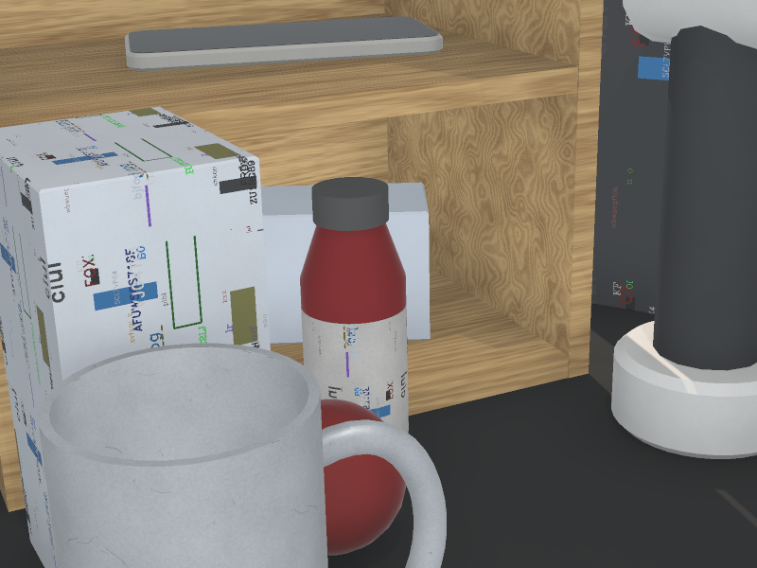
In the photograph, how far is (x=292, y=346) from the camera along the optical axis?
606 mm

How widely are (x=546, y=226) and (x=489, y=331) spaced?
65mm

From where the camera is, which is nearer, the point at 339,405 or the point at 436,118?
the point at 339,405

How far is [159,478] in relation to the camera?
0.297 metres

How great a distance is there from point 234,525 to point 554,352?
31.1 centimetres

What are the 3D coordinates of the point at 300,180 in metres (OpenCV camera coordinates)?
(-0.046, -0.061, 0.716)

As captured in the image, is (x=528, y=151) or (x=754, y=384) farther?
(x=528, y=151)

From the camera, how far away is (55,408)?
33.3 centimetres

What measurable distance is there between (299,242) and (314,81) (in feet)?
0.316

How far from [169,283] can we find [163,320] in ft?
0.038

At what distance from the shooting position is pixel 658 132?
63.0 cm

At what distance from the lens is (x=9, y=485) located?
483 millimetres

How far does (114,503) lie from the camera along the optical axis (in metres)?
0.302

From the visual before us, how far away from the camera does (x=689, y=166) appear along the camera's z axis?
1.608ft

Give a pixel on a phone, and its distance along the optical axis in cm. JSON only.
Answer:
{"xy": [278, 43], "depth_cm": 56.7}

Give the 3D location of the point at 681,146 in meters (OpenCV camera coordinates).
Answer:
(0.122, -0.055, 0.491)

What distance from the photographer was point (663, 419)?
20.16 inches
